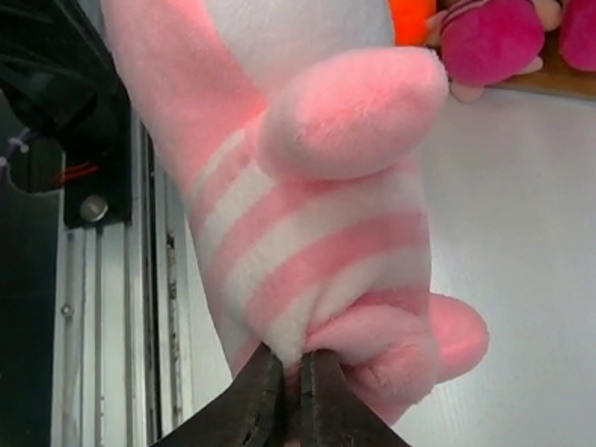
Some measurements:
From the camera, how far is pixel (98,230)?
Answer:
Its depth is about 60.3 centimeters.
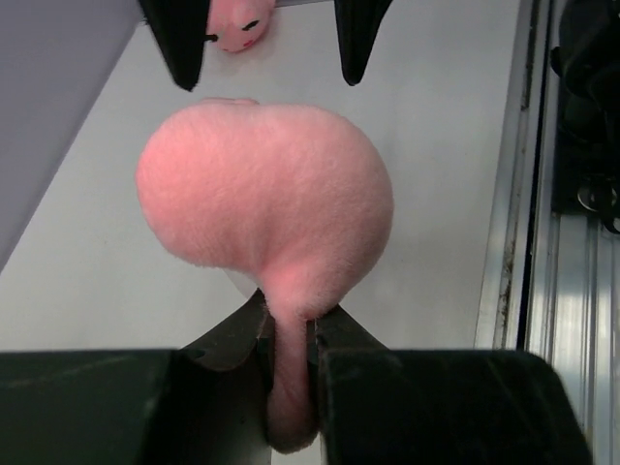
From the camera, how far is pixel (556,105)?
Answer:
Its depth is about 40.5 centimeters.
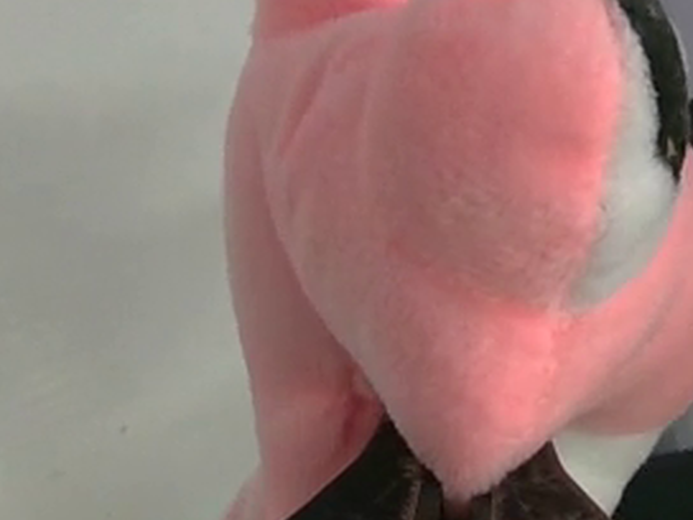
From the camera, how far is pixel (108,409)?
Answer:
Its depth is about 38.8 centimeters.
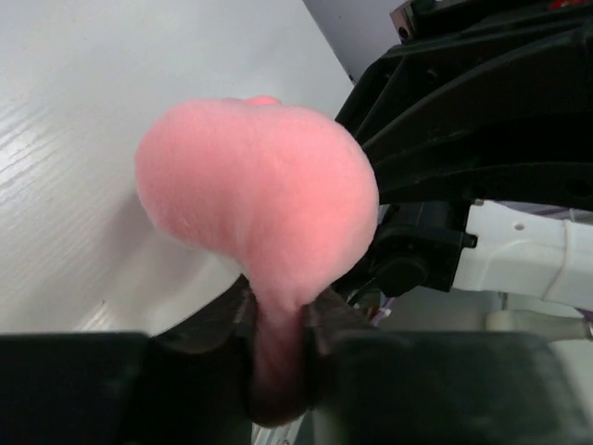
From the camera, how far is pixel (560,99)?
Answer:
Its depth is about 9.6 centimeters.
